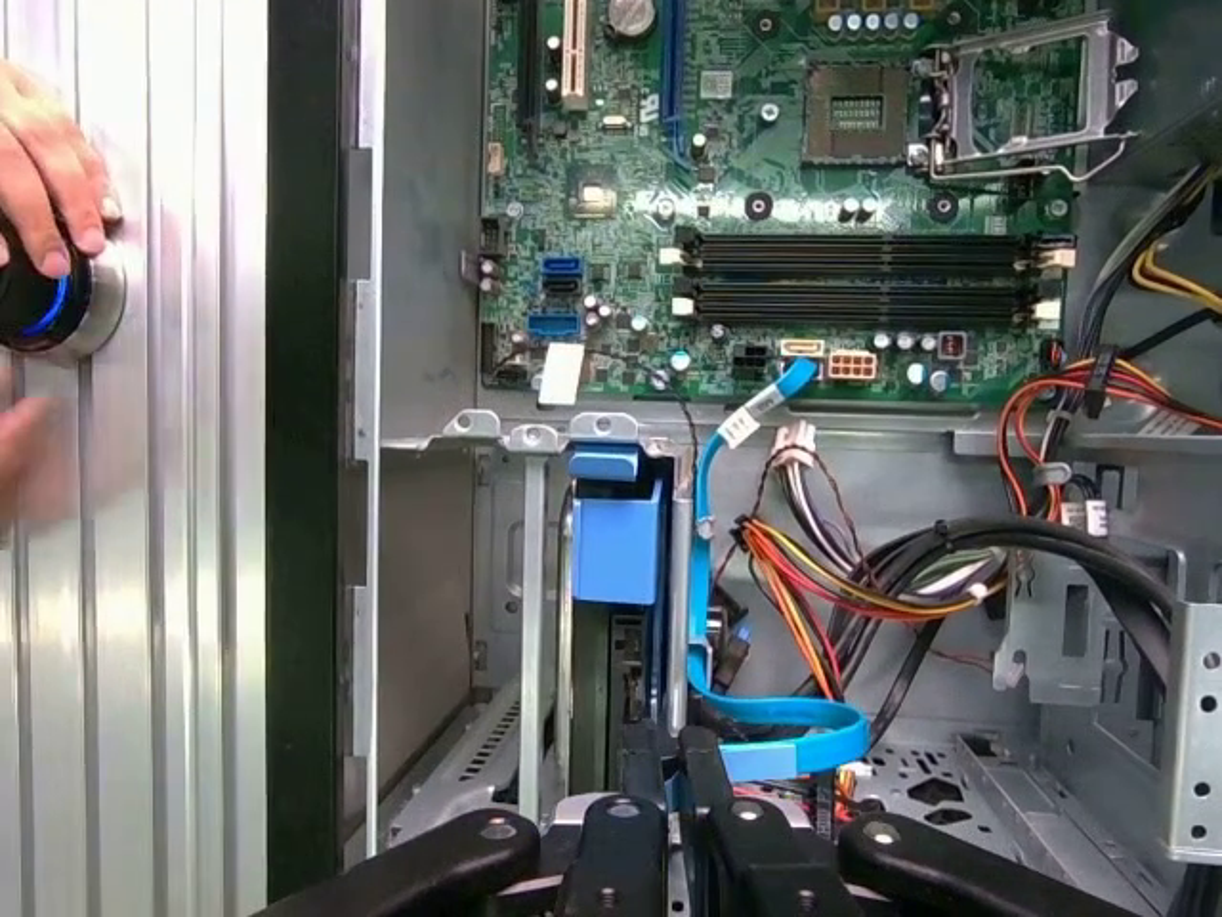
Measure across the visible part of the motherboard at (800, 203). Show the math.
Real size ≈ 24.4 cm
Opposite edges: (484, 203), (1074, 203)
Apparent size = 1074 − 484 = 590 px
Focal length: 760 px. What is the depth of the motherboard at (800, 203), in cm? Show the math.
Distance = focal length × real size / apparent size = 760 × 24.4 / 590 = 31.4 cm
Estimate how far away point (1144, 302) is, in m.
0.31
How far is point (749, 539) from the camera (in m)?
0.30
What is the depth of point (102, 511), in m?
0.38
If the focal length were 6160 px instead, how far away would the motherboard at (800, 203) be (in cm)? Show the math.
Distance = focal length × real size / apparent size = 6160 × 24.4 / 590 = 254.8 cm
